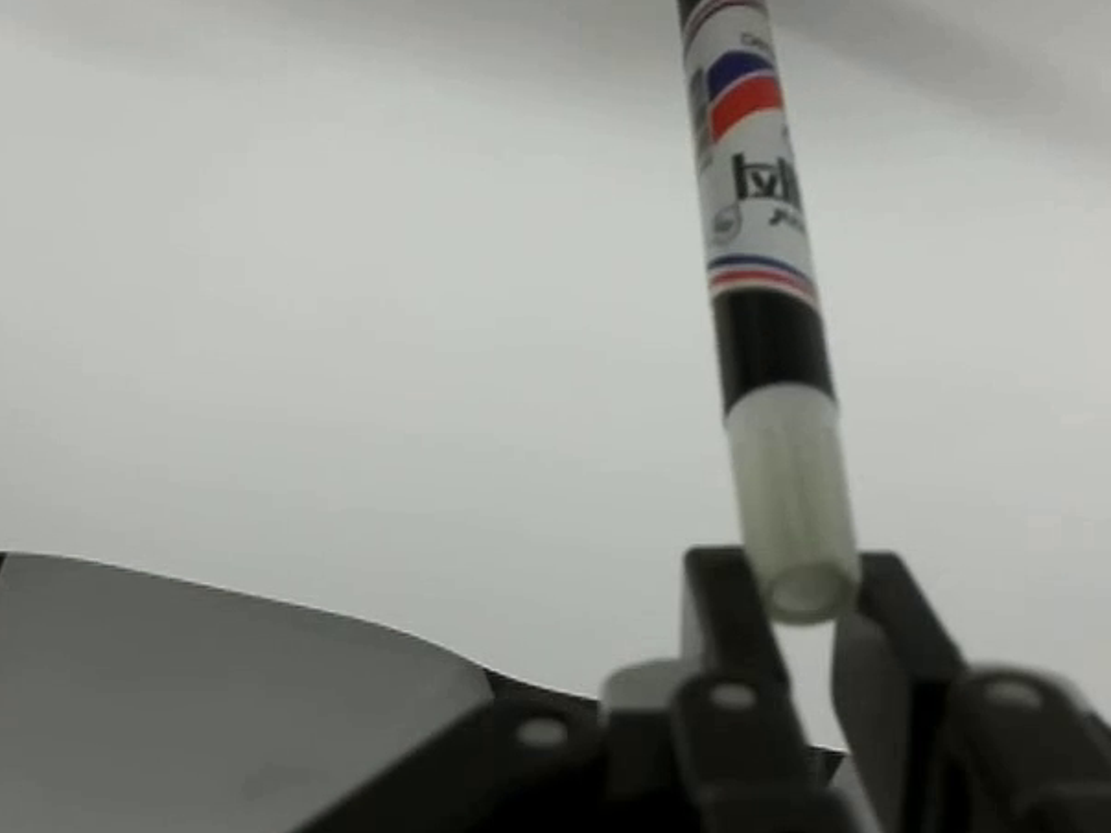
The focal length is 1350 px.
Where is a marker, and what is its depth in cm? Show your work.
Pixel: (752, 207)
Edge pixels: (708, 283), (812, 268)
Size in the image = sqrt((812 - 708)^2 + (283 - 268)^2) = 105 px
Real size ≈ 1.4 cm
Depth = focal length * real size / size in the image = 1350 * 1.4 / 105 = 18.0 cm
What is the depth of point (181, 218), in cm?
33.5
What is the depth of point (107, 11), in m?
0.281
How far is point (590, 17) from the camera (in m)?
0.268
